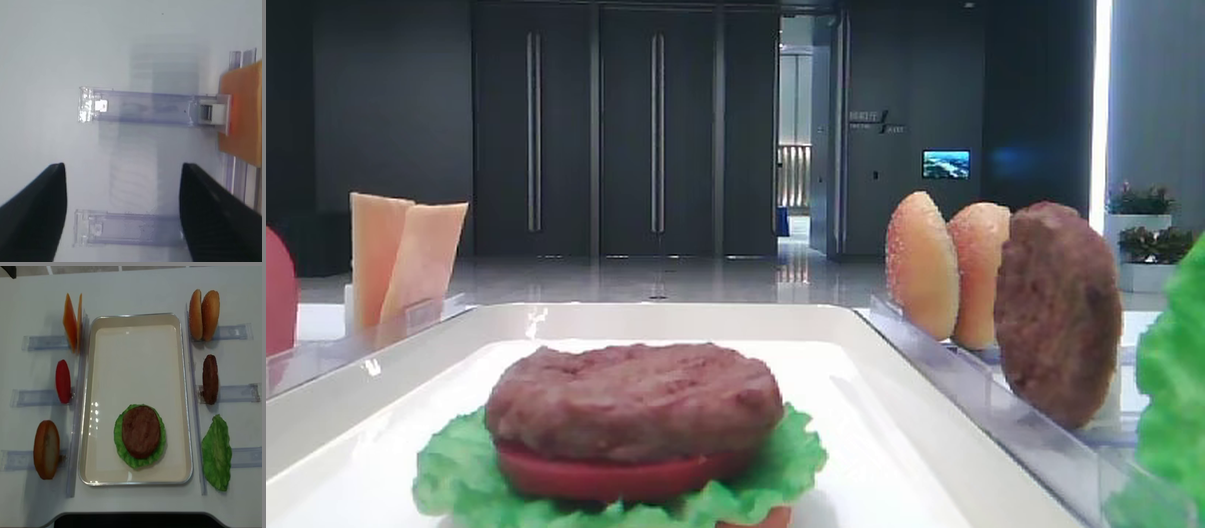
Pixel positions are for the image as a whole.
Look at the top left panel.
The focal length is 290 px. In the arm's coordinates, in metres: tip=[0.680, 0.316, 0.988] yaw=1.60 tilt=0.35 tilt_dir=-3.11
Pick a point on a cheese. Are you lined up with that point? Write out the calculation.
Cheese: pixel (253, 114)
Where the gripper would land: (121, 129)
Error right in the picture ≈ 0.106 m
Error up in the picture ≈ 0.019 m
Picture right, in the arm's axes = (cos(yaw), sin(yaw)) = (cos(1.60), sin(1.60)) = (-0.029, 1.000)
Picture up, in the arm's axes = (-sin(yaw), cos(yaw)) = (-1.000, -0.029)
Move = error right · picture right + error up · picture up = 0.106 · (-0.029, 1.000) + 0.019 · (-1.000, -0.029) = (-0.022, 0.105) m
Target = tip + move = (0.680, 0.316) + (-0.022, 0.105) = (0.658, 0.421) m
Distance to move = √((-0.022)² + 0.105²) = 0.107 m
Lined up (within 0.02 m)? 0.107 ≥ 0.02, so no
